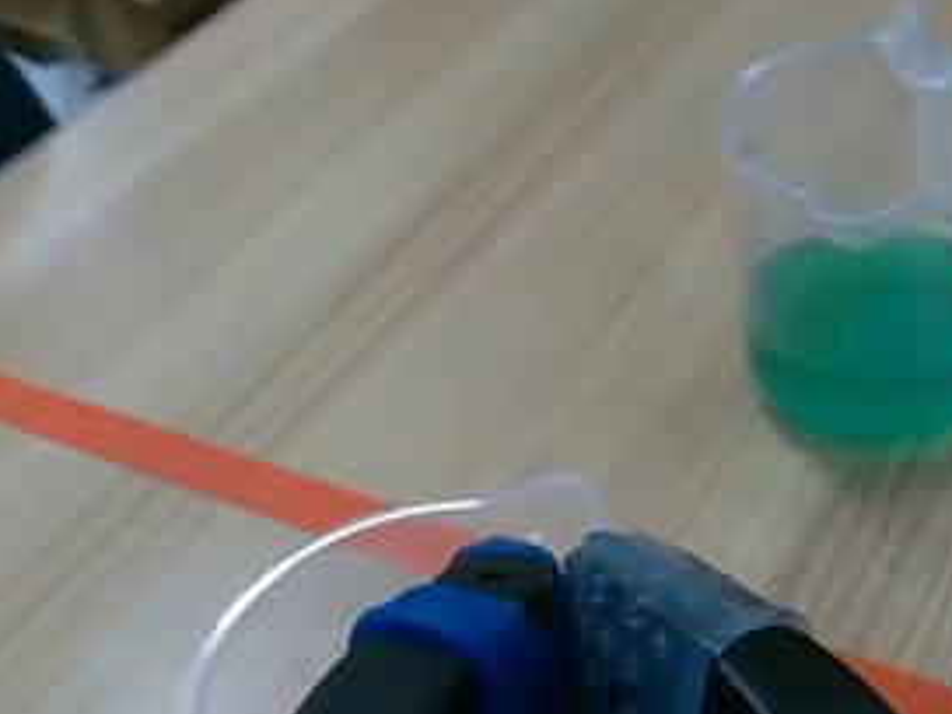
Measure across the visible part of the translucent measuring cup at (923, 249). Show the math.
True size ≈ 12.1 cm
Opposite edges: (894, 20), (948, 444)
Size in the image = √((948 − 894)² + (444 − 20)²) = 427 px
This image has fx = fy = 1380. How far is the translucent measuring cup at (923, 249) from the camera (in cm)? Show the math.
Depth = focal length × true size / size in the image = 1380 × 12.1 / 427 = 39.1 cm
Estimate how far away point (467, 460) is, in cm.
41.0
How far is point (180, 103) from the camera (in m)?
0.615
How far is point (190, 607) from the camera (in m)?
0.385
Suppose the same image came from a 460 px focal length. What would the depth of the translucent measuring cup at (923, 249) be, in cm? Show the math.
Depth = focal length × true size / size in the image = 460 × 12.1 / 427 = 13.0 cm
